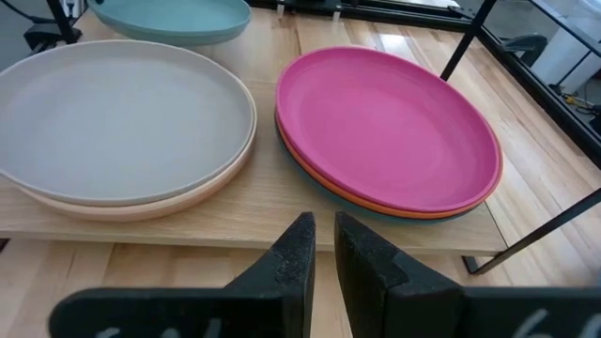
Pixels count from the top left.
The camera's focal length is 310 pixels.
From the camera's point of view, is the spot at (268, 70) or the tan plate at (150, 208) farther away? The spot at (268, 70).
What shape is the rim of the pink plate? Round
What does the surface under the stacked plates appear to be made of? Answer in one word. Wood
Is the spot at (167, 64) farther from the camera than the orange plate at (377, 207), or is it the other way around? The spot at (167, 64).
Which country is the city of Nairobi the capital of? Nairobi is the capital of Kenya.
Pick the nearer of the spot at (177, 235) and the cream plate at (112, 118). The spot at (177, 235).
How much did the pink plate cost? Can't tell from the photo
